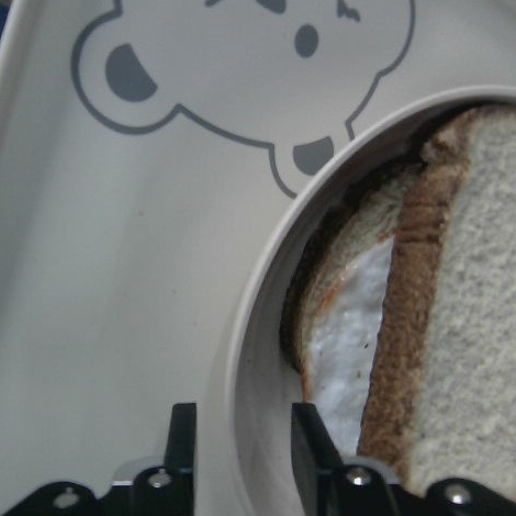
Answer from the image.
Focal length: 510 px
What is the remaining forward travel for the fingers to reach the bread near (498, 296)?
42 mm
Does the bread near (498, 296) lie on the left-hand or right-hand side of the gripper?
right
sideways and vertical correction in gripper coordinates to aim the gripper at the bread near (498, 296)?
102 mm right and 37 mm up
